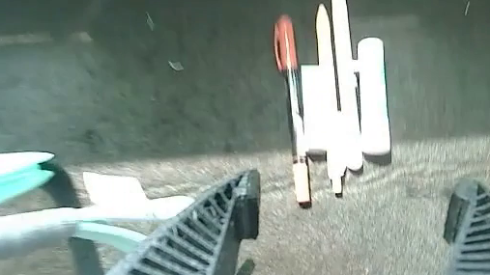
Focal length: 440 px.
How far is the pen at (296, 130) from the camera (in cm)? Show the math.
Real size ≈ 13.9 cm
Edges: (280, 17), (308, 206)
Size in the image = √((308 − 280)² + (206 − 17)²) = 191 px
Distance = focal length × real size / size in the image = 440 × 13.9 / 191 = 32.0 cm
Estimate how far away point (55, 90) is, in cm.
30.1
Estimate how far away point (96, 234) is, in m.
0.275
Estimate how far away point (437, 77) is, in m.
0.316
